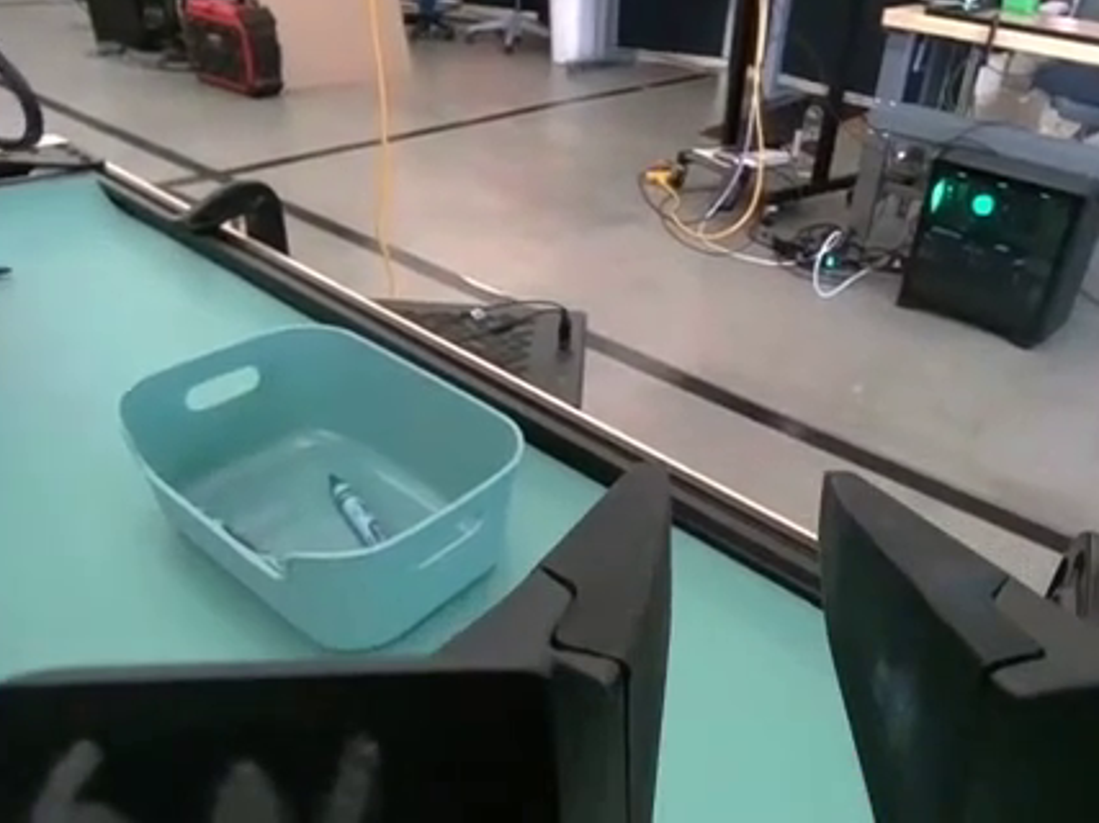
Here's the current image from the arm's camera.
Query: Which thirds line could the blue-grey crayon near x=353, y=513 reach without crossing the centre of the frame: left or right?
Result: Left
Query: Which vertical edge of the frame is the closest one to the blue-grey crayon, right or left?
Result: Left
